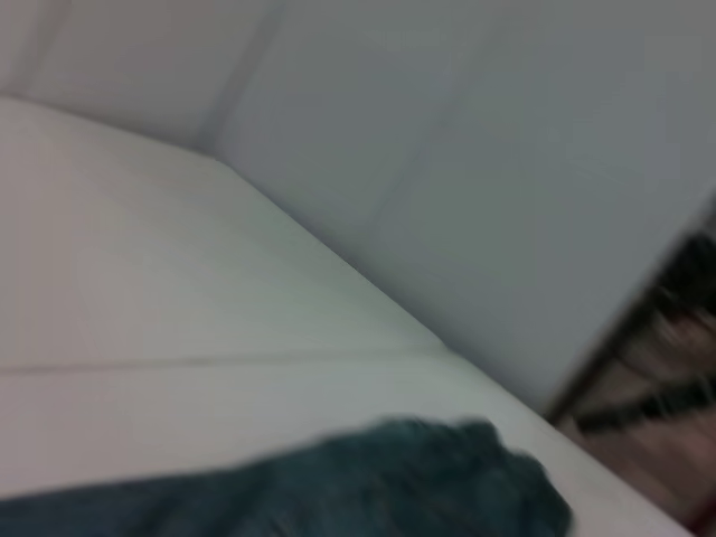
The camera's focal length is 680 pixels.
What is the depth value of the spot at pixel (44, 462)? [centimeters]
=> 36.9 cm
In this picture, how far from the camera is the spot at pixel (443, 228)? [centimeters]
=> 104.3 cm
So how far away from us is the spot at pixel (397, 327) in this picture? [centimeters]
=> 91.7 cm
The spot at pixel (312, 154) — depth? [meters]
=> 1.168 m
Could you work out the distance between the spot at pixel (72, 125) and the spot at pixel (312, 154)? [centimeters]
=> 38.2 cm
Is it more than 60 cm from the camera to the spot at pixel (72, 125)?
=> yes
